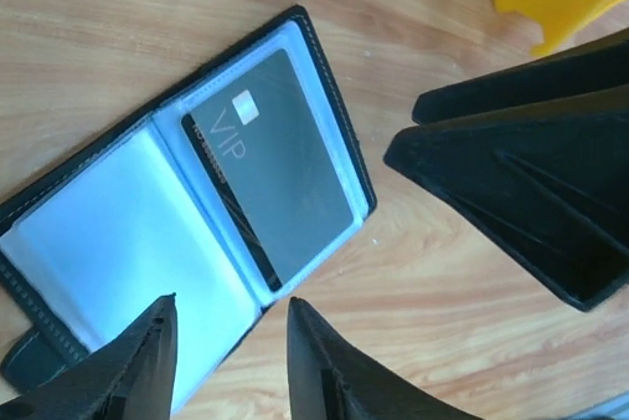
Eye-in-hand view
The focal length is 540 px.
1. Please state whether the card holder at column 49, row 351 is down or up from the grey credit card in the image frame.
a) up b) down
b
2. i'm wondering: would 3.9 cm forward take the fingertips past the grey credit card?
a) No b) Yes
a
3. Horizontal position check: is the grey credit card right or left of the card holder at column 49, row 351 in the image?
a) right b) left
a
